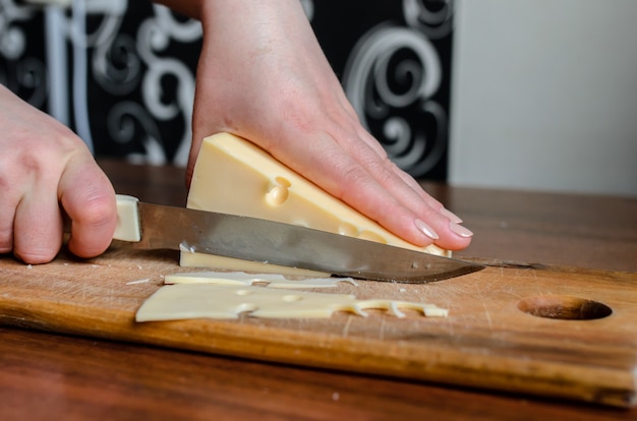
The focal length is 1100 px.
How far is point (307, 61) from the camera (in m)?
0.612
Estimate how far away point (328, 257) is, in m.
0.528
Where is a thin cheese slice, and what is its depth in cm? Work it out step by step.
Position in the image: (261, 302)
Edges: (145, 302), (447, 314)
Span in pixels = sqrt((447 - 145)^2 + (314 - 302)^2) = 302 px
Real span ≈ 13.1 cm
Distance from the camera = focal length * real span / span in pixels = 1100 * 13.1 / 302 = 47.7 cm
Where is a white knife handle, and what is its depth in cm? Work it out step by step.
Position in the image: (127, 220)
Edges: (126, 195), (128, 240)
Span in pixels = sqrt((128 - 126)^2 + (240 - 195)^2) = 45 px
Real span ≈ 2.2 cm
Distance from the camera = focal length * real span / span in pixels = 1100 * 2.2 / 45 = 53.8 cm
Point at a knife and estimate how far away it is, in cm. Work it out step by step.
Position in the image: (278, 243)
Edges: (119, 219), (482, 267)
Span in pixels = sqrt((482 - 119)^2 + (267 - 219)^2) = 366 px
Real span ≈ 17.8 cm
Distance from the camera = focal length * real span / span in pixels = 1100 * 17.8 / 366 = 53.5 cm
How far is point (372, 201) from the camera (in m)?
0.538
